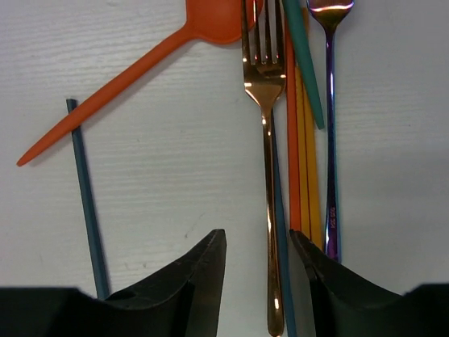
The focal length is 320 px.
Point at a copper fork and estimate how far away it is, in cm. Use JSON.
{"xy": [263, 72], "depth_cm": 17.6}
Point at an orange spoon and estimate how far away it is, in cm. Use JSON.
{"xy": [212, 20], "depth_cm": 16.5}
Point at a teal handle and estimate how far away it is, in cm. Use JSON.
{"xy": [296, 18], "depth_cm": 16.7}
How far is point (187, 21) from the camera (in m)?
0.170
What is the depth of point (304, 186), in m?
0.191
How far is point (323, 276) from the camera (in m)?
0.087
